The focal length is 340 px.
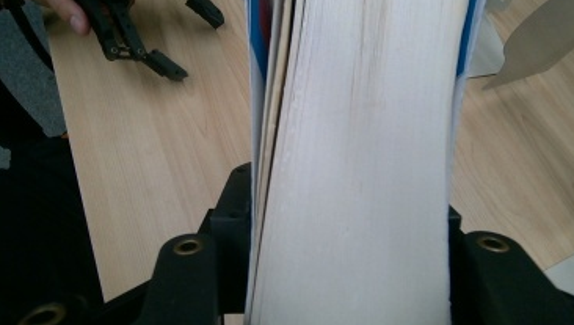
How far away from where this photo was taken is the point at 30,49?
45.65 inches

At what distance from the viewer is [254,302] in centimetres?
7.0

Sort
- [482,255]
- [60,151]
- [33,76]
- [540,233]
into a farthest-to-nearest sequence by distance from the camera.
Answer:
[33,76], [60,151], [540,233], [482,255]

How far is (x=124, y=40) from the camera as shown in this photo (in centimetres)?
31.4

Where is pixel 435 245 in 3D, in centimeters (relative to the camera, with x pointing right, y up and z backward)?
(3.0, -1.7, -6.7)

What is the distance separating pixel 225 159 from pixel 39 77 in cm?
112.5

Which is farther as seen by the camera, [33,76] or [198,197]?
[33,76]

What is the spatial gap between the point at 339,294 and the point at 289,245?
13 millimetres

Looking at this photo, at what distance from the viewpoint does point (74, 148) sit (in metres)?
0.330

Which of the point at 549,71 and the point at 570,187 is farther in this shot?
the point at 549,71

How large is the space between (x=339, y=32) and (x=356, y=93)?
0.013 m

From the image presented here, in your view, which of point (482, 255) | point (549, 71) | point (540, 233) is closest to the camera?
point (482, 255)

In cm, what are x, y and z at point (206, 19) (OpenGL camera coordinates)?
(-8.5, 15.1, -36.0)

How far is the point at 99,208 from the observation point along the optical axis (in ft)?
1.011

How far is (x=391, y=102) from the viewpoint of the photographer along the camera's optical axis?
6.9 cm

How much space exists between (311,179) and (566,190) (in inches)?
13.30

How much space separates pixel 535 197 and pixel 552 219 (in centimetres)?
2.2

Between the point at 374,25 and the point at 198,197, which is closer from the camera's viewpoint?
the point at 374,25

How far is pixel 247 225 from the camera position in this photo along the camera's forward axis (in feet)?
0.254

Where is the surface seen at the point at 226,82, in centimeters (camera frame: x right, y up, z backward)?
(-6.2, 8.2, -35.2)

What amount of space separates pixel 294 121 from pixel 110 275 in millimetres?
282

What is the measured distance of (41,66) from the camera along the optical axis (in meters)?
1.130

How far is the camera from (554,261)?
0.913ft
